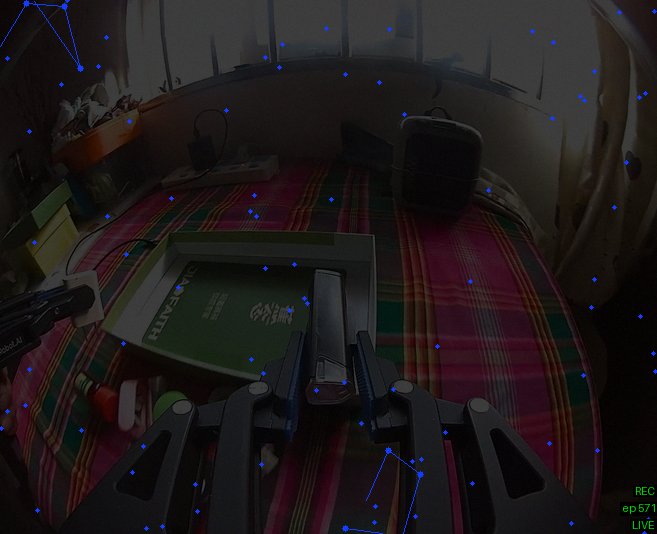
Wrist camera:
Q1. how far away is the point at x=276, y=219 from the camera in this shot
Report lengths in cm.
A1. 32.6

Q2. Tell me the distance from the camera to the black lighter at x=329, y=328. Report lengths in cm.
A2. 11.4

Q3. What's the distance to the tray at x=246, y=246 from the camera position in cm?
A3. 26.1

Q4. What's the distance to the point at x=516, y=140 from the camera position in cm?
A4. 35.7

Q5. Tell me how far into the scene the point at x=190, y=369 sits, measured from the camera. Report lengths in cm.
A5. 15.8

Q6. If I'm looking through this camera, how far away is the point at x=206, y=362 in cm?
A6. 18.4

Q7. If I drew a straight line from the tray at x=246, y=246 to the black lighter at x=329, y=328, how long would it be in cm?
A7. 17.9

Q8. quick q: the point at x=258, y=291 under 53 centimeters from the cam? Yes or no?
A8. Yes

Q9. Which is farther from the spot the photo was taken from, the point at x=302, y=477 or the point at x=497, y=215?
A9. point at x=497, y=215

